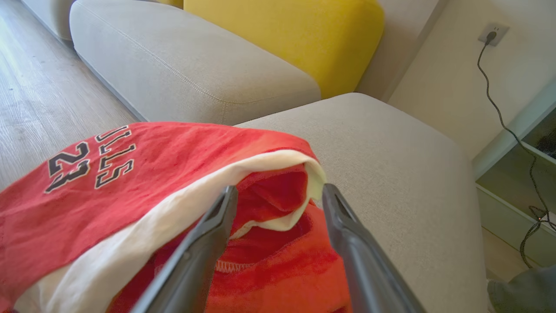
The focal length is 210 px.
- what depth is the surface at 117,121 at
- 0.829 metres.
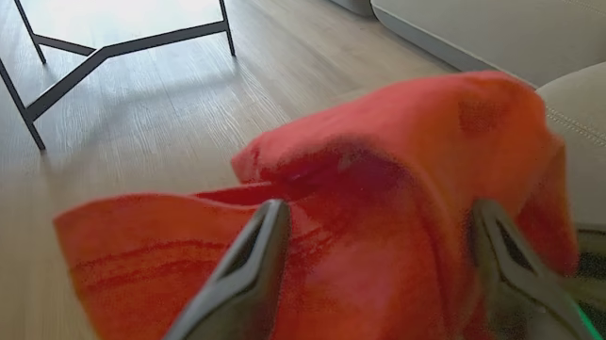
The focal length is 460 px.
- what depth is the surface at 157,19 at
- 2.131 metres.
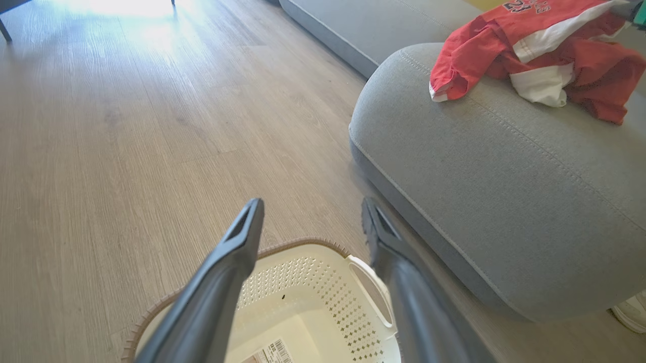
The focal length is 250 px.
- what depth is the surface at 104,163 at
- 0.551 metres.
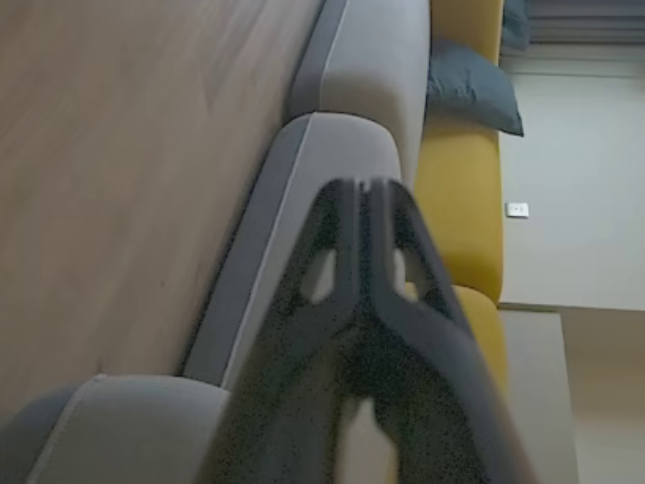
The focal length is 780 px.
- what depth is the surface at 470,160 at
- 2.698 metres.
